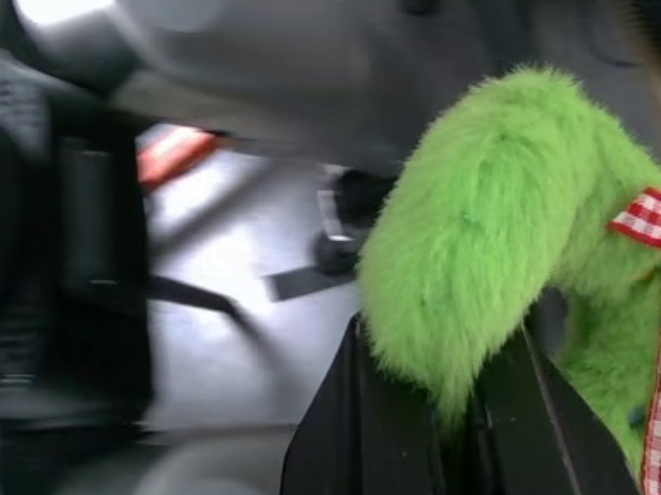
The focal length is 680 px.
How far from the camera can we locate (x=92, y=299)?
238mm

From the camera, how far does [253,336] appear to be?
94.8 centimetres

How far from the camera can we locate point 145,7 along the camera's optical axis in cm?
26.6

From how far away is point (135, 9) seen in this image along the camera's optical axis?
10.38 inches

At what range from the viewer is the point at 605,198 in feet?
0.294

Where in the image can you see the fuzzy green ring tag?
(508, 236)

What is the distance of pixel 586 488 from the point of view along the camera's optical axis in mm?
62

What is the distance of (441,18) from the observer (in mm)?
1009

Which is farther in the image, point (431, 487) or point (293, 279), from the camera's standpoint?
point (293, 279)

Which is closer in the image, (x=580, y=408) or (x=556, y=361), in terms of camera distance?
(x=580, y=408)

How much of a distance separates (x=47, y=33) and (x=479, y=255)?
9.82 inches

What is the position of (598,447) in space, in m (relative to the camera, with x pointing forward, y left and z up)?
(0.065, -0.026, -0.020)

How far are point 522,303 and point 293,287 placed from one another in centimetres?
87.9

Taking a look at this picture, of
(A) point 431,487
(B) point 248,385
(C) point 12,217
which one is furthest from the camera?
(B) point 248,385

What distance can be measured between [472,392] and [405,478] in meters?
0.012

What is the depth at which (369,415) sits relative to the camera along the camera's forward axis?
2.61 inches

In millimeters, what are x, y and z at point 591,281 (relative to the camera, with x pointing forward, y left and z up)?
(99, -39, -5)

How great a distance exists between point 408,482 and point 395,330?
1.5 cm
